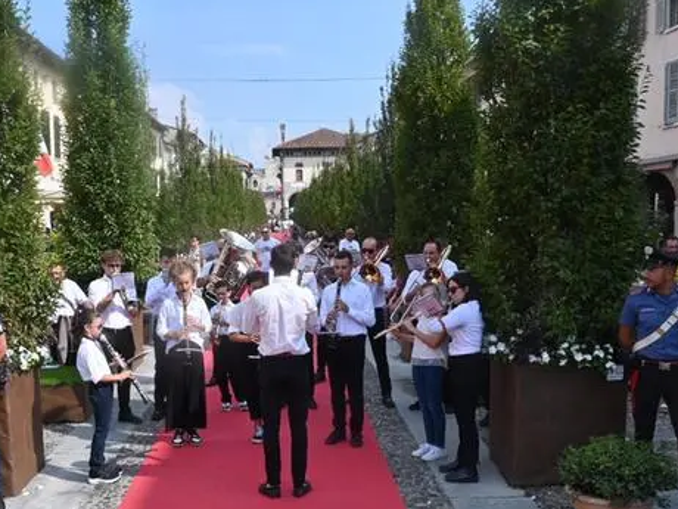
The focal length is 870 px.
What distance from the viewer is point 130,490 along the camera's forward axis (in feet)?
22.0

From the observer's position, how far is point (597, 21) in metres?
6.91

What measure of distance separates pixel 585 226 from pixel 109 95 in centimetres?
856

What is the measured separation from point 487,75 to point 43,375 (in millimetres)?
5445

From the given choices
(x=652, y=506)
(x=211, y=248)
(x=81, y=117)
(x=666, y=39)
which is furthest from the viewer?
(x=666, y=39)

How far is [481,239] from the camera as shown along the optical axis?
7.47m

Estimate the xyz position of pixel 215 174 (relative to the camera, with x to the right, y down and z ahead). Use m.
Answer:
(-4.49, -2.88, 31.58)

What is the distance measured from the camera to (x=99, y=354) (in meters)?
6.78

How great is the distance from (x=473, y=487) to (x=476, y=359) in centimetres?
101

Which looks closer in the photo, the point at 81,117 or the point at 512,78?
the point at 512,78

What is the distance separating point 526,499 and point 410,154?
8112mm

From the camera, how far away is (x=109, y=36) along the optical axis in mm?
13289

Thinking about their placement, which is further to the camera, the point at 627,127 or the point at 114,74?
the point at 114,74

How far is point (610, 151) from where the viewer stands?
690 cm

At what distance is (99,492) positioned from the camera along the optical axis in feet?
22.0

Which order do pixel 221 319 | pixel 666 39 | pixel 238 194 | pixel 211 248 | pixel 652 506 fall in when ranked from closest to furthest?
pixel 652 506, pixel 221 319, pixel 211 248, pixel 666 39, pixel 238 194

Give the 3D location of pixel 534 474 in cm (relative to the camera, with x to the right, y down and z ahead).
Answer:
(151, 171, 678)

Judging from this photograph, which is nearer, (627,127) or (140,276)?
(627,127)

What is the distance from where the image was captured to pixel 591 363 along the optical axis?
22.0 feet

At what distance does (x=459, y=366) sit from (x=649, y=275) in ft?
5.28

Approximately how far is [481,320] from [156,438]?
11.3 feet

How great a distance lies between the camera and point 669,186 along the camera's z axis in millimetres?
27761

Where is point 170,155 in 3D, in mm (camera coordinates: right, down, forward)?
(-6004, -3492, 30763)
